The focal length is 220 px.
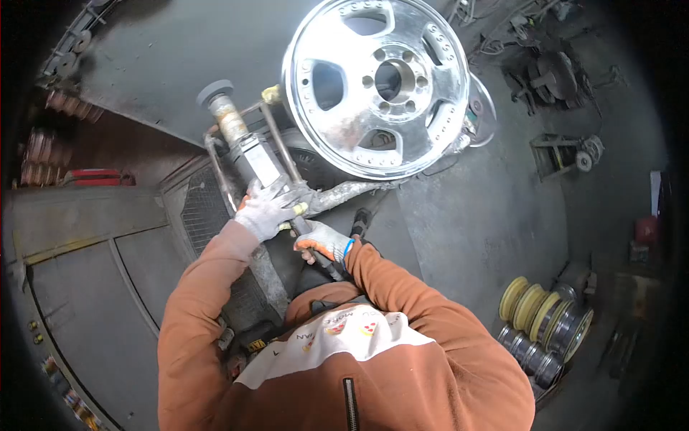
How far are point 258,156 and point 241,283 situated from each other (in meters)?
1.023

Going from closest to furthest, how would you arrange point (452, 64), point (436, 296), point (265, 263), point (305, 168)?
point (436, 296), point (452, 64), point (305, 168), point (265, 263)

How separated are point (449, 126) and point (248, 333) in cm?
146.9

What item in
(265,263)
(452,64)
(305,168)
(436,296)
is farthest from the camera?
(265,263)

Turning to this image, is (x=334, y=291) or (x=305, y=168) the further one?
(x=305, y=168)

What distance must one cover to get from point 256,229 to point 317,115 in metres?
0.250

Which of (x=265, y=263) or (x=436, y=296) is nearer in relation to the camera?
(x=436, y=296)

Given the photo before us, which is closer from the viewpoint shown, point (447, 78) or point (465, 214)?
point (447, 78)

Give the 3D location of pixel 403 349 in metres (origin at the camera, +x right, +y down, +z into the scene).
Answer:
(0.073, 0.147, 0.212)

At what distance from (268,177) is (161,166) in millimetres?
1175

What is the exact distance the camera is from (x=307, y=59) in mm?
320

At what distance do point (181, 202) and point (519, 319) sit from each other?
2.475 metres

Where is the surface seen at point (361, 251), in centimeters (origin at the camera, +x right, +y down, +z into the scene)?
(4.5, 6.2, 43.4)

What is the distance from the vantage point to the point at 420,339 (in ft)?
0.740

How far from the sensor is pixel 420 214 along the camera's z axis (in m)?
1.253

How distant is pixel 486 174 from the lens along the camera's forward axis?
4.078ft

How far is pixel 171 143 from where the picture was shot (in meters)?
1.042

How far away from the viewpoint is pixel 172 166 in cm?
105.2

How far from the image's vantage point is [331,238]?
0.468 metres

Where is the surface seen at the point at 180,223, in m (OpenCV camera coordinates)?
(-0.989, 0.018, 1.114)

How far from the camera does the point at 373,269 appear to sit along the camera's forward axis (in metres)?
0.404

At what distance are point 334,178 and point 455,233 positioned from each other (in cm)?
90.5

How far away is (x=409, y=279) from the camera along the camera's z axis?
36.2 centimetres
